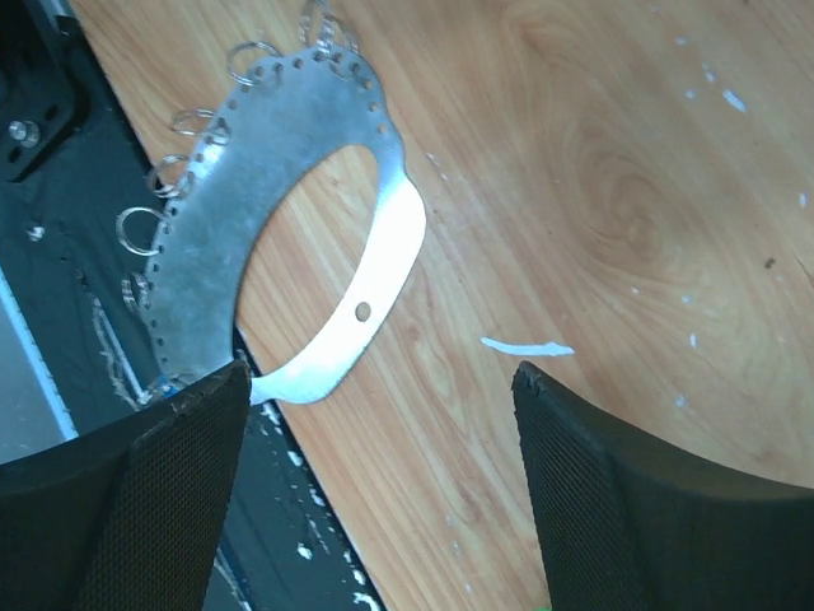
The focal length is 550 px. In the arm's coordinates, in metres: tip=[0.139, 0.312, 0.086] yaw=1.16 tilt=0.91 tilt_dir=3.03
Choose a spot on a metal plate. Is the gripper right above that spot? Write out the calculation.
Metal plate: at (307, 113)
Where the gripper would land: (452, 350)
Offset right in the picture ~ -0.063 m
Offset up in the picture ~ 0.099 m
Picture right, in the arm's axes = (cos(yaw), sin(yaw)) = (cos(1.16), sin(1.16)) = (0.399, 0.917)
Picture up, in the arm's axes = (-sin(yaw), cos(yaw)) = (-0.917, 0.399)
Move = offset right * picture right + offset up * picture up = -0.063 * (0.399, 0.917) + 0.099 * (-0.917, 0.399) = (-0.116, -0.018) m
New position = tip + move = (0.139, 0.312) + (-0.116, -0.018) = (0.023, 0.294) m
Distance to move = sqrt((-0.116)**2 + (-0.018)**2) = 0.117 m
Lined up (within 0.02 m)? 0.117 >= 0.02, so no
